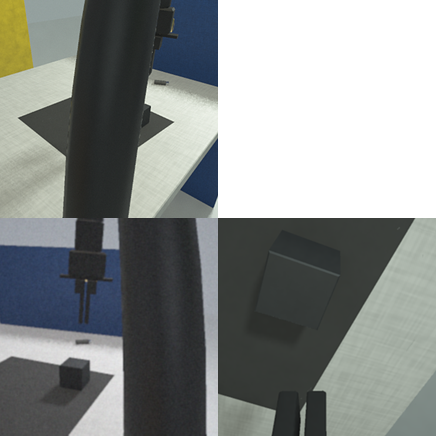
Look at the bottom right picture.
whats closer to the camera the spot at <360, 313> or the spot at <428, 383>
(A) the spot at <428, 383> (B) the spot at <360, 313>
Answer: B
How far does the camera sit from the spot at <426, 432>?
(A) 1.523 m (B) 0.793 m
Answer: A
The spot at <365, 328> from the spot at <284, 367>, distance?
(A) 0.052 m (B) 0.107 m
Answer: B
